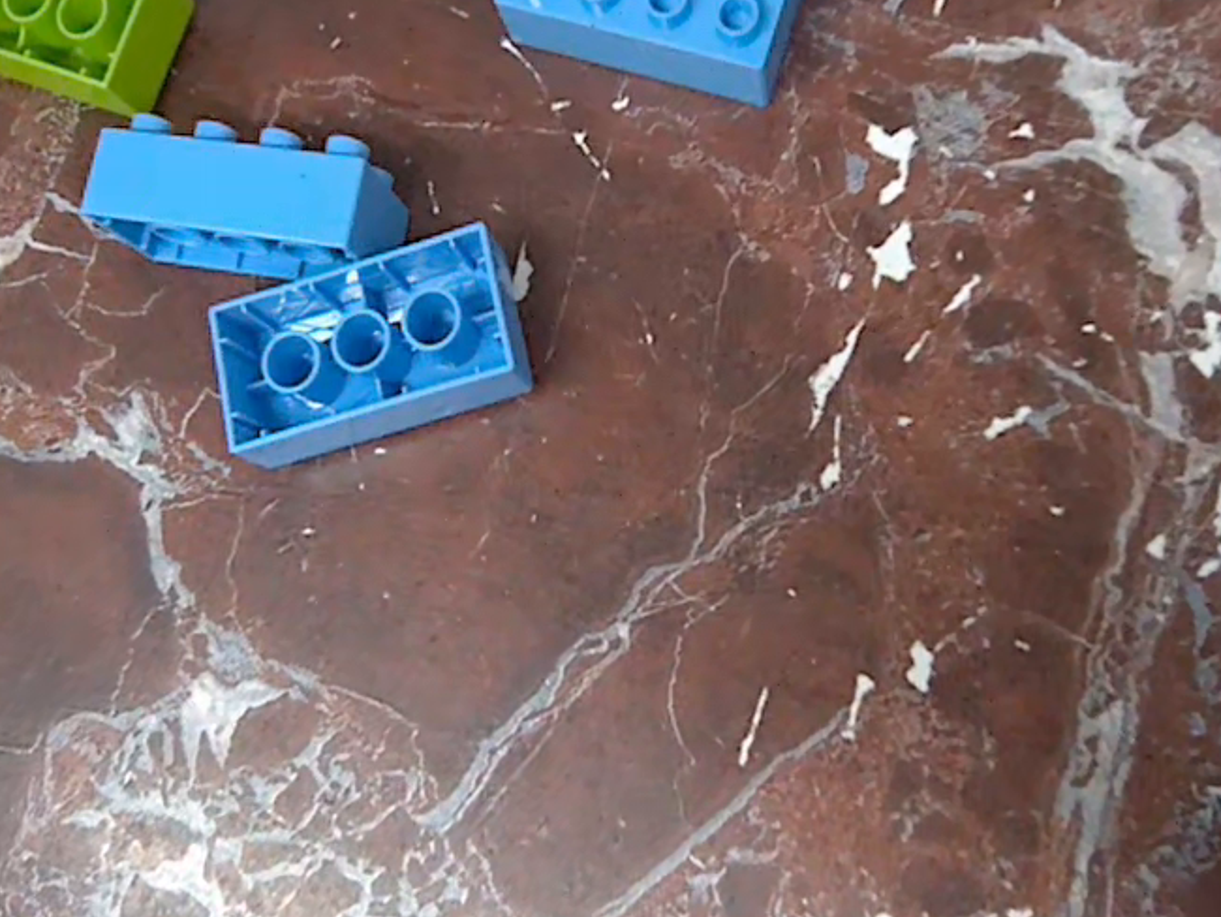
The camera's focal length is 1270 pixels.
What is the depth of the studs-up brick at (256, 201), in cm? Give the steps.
Actual size ≈ 7.1 cm
Opposite edges: (87, 182), (408, 219)
Size in pixels = sqrt((408 - 87)^2 + (219 - 182)^2) = 323 px
Depth = focal length * actual size / size in pixels = 1270 * 7.1 / 323 = 27.9 cm
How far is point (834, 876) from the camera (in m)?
0.25
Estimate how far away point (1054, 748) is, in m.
0.25
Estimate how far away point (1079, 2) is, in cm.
28.1
